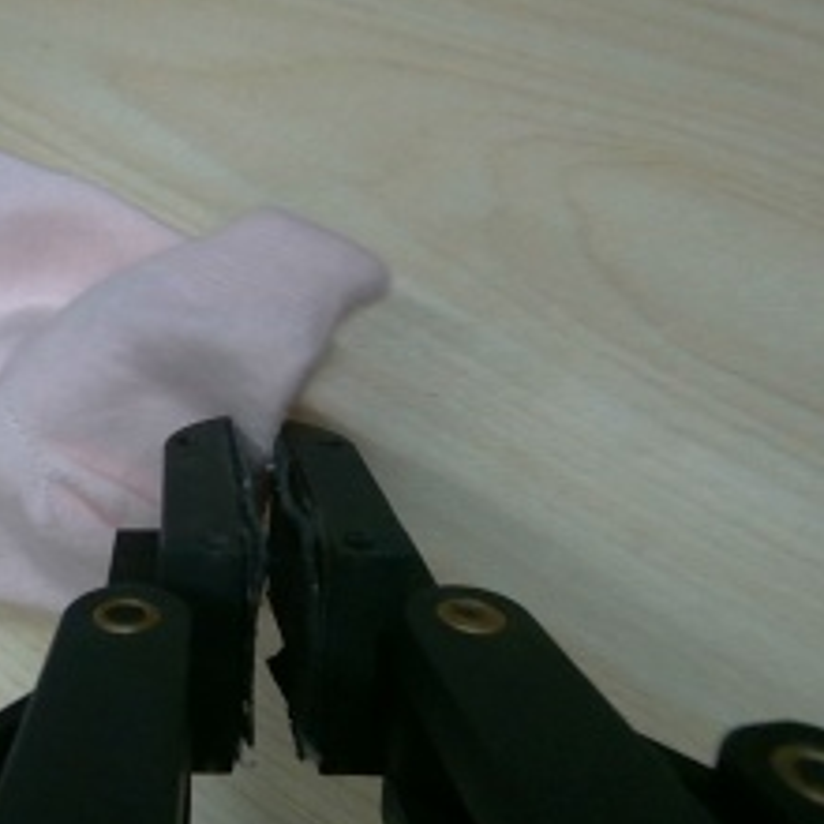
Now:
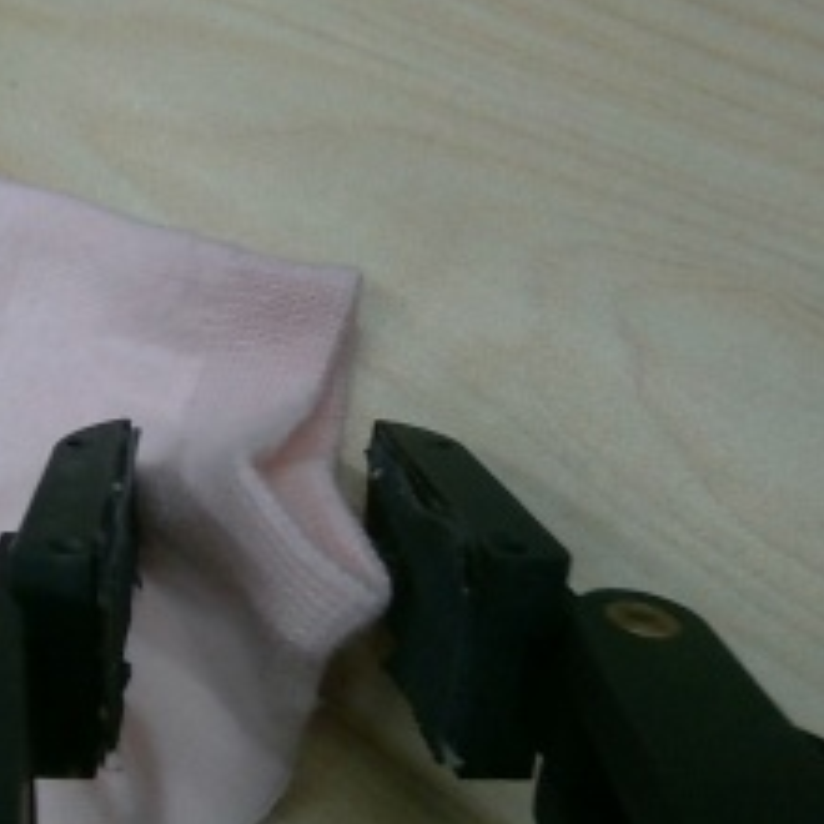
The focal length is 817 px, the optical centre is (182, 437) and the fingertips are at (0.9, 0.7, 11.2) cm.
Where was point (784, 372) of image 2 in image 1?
[702, 224]
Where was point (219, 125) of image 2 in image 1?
[221, 65]
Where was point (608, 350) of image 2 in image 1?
[557, 216]
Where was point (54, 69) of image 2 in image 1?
[81, 30]
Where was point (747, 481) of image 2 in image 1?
[672, 310]
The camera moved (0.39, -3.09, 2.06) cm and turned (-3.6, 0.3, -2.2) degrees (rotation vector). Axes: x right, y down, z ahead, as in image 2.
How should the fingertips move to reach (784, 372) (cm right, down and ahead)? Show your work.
In image 1: (702, 224)
Lens distortion: small
Without the rotation = (702, 224) rotated by (3.6, -0.3, 2.2) degrees = (714, 190)
Parallax in y = 190 - 372 = -182 px
Pixels from centre = 190 - 437 = -247 px
Depth = (focal length * move down - pixels from centre * move ahead) / parallax = (817 * (-3.09) - (-247) * 2.06) / (-182) = (-2524.53 - (-508.82)) / (-182) = -2015.71 / (-182) = 11.1 cm
Right of the camera = (x - centre x) * depth / focal length = (784 - 182) * 11.1 / 817 = 8.2 cm
Down from the camera = (y - centre y) * depth / focal length = (372 - 437) * 11.1 / 817 = -0.9 cm
Offset = (right, down, depth) - fingertips = (8.2, -0.9, 11.1) - (0.9, 0.7, 11.2) = (7.3, -1.6, -0.1) cm
Would closing now pinch that exact spot? no
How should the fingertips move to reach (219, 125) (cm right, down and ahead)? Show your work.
In image 1: (221, 65)
Lens distortion: small
Without the rotation = (221, 65) rotated by (3.6, -0.3, 2.2) degrees = (234, 3)
Parallax in y = 3 - 125 = -122 px
Pixels from centre = 3 - 437 = -434 px
Depth = (focal length * move down - pixels from centre * move ahead) / parallax = (817 * (-3.09) - (-434) * 2.06) / (-122) = (-2524.53 - (-894.04)) / (-122) = -1630.49 / (-122) = 13.4 cm
Right of the camera = (x - centre x) * depth / focal length = (219 - 182) * 13.4 / 817 = 0.6 cm
Down from the camera = (y - centre y) * depth / focal length = (125 - 437) * 13.4 / 817 = -5.1 cm
Offset = (right, down, depth) - fingertips = (0.6, -5.1, 13.4) - (0.9, 0.7, 11.2) = (-0.3, -5.8, 2.2) cm
Would closing now pinch that exact spot? no
